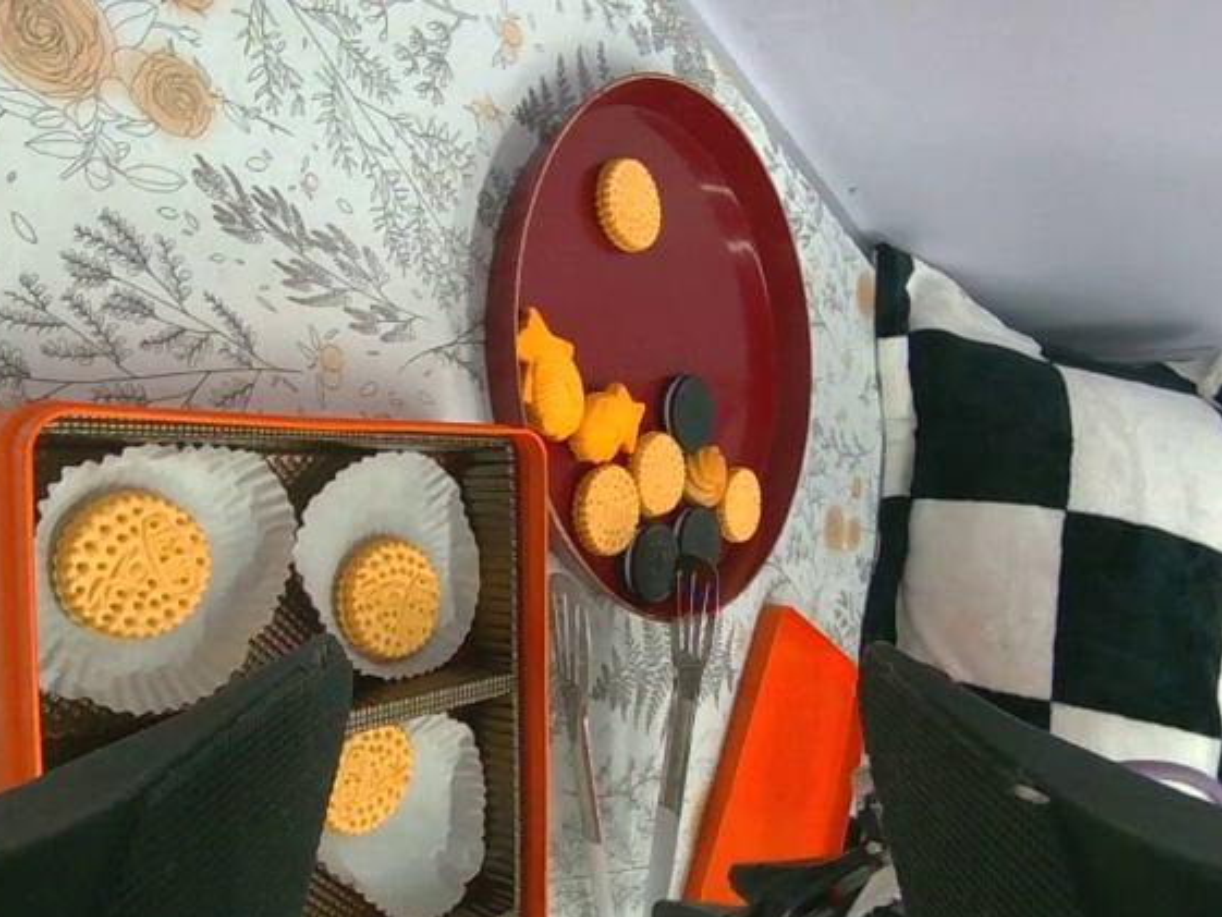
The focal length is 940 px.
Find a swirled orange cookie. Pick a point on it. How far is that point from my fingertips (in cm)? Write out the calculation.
Where the fingertips would meet: pixel (605, 651), depth ~ 14.9 cm
Swirled orange cookie: pixel (129, 556), depth ~ 29.4 cm
Ahead = object depth - fingertip depth = 29.4 - 14.9 = 14.5 cm
Right of the fingertips ~ -15.2 cm
Down from the fingertips ~ -1.1 cm
Straight-line distance = sqrt(ahead**2 + right**2 + down**2) = sqrt(14.5**2 + (-15.2)**2 + (-1.1)**2) = 21.0 cm
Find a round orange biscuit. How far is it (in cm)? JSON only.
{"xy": [380, 750], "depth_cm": 37.6}
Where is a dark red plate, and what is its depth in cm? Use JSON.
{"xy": [687, 306], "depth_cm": 57.0}
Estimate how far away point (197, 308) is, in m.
0.327
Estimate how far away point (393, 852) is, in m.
0.397
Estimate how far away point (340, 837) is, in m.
0.372
